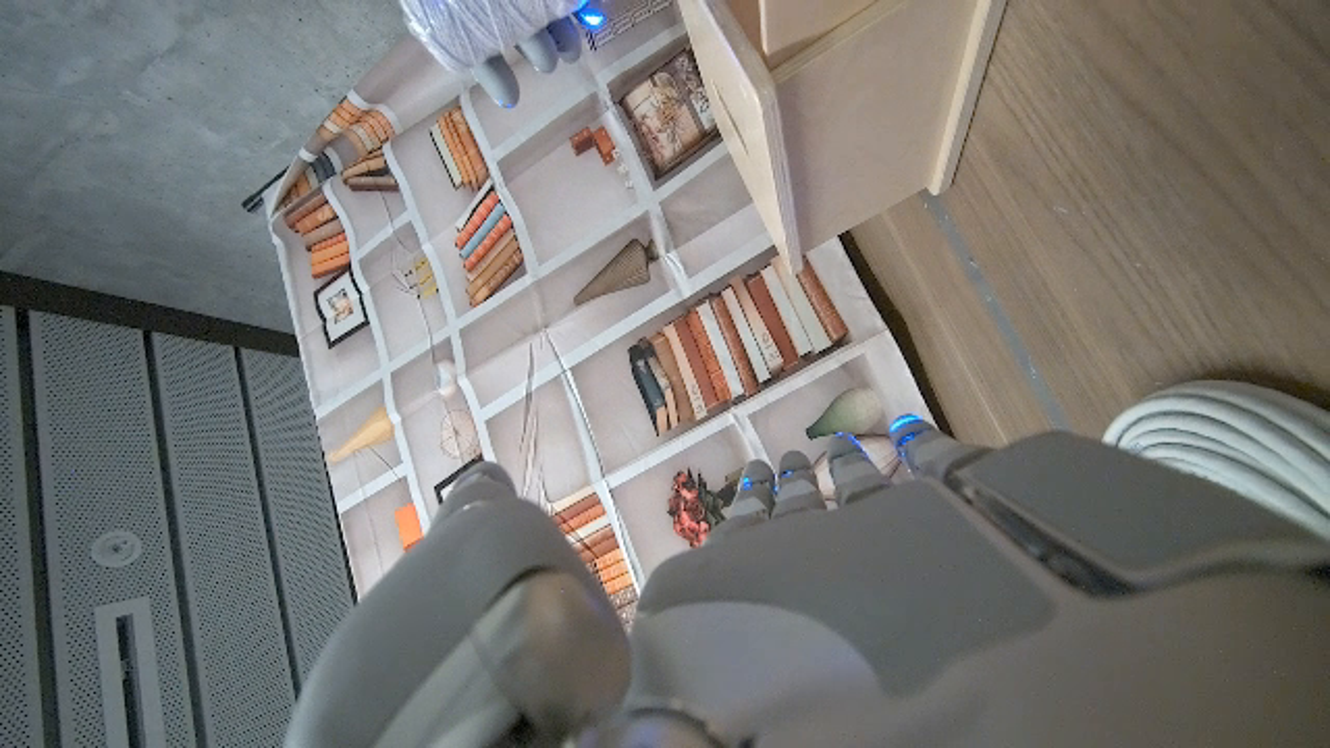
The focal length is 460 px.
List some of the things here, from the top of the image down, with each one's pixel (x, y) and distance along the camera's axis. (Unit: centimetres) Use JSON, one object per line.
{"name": "light wooden box", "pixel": [832, 115], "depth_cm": 22.1}
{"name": "light wooden box", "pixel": [572, 177], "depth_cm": 69.3}
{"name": "printed bookshelf backdrop", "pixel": [578, 287], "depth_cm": 66.6}

